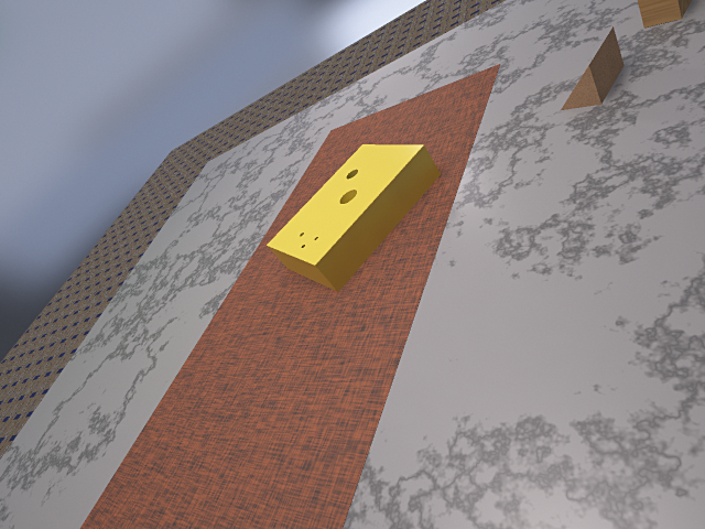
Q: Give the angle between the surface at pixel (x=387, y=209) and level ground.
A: 90 degrees.
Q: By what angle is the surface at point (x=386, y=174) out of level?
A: 0 degrees.
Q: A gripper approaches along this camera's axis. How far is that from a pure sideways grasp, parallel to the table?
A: 32 degrees.
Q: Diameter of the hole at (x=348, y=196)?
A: 0.9 inches.
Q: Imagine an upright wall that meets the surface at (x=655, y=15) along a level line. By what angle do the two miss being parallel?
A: 0 degrees.
